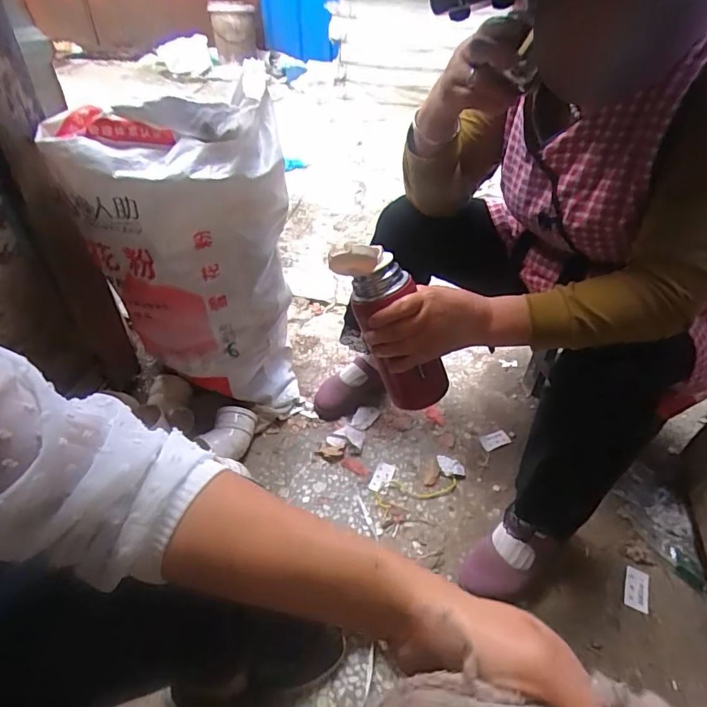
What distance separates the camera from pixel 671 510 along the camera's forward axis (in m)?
0.87

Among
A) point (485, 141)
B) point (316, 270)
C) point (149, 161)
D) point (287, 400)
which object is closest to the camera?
point (485, 141)

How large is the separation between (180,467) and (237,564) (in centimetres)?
6.8

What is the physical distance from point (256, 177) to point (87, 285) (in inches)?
13.69

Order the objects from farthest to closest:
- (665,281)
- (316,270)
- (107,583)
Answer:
1. (316,270)
2. (665,281)
3. (107,583)

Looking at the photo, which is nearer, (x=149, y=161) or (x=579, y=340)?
(x=579, y=340)

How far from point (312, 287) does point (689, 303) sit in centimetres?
98.7

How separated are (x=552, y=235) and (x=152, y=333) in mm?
672

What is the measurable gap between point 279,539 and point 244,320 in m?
0.61

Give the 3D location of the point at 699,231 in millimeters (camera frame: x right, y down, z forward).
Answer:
(358, -127, 486)

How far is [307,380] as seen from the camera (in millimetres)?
1101

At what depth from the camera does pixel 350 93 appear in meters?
2.51

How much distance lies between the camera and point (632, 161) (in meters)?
0.52

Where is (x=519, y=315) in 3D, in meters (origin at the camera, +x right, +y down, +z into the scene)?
(0.184, -0.042, 0.521)

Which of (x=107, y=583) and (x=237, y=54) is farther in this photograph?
(x=237, y=54)

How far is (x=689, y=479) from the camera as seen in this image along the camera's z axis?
0.89m

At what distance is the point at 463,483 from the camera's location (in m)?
0.90

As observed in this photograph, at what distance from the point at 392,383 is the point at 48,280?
582mm

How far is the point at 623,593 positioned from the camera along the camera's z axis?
0.76 m

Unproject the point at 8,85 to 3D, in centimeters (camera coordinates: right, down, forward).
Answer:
(-46.0, -35.7, 62.7)

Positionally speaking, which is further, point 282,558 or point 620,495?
point 620,495

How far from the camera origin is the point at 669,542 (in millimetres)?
822

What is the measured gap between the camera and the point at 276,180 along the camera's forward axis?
2.490 ft
